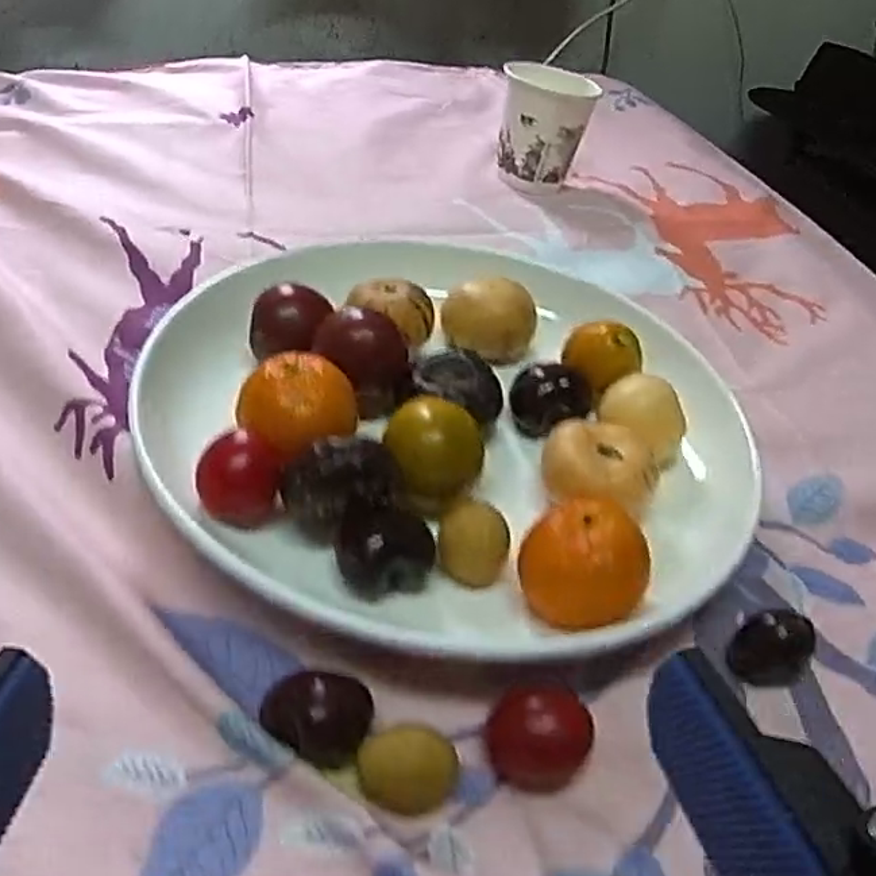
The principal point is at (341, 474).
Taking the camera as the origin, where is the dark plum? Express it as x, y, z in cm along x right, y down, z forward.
(-0.8, 8.3, 22.5)
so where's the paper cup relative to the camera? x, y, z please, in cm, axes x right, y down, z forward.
(13.9, -21.1, 54.0)
